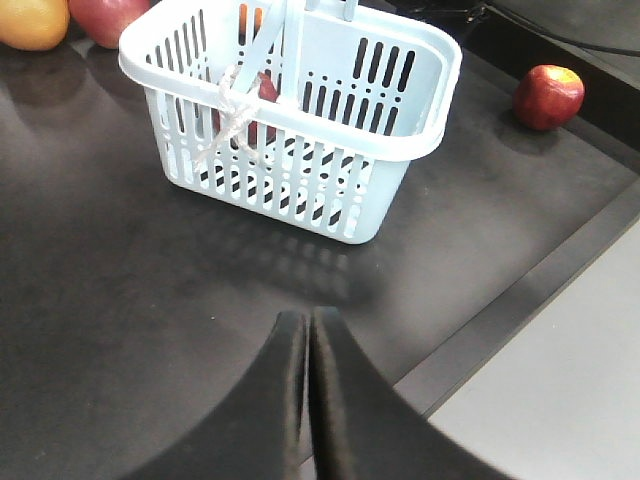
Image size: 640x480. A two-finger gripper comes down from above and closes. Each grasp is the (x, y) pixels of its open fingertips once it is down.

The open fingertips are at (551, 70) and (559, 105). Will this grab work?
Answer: Yes

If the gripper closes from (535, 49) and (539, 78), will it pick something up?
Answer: No

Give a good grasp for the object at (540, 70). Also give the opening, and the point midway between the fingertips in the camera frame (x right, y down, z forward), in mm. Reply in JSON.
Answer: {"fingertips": [[520, 73], [589, 100]], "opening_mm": 87, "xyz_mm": [302, -164, 601]}

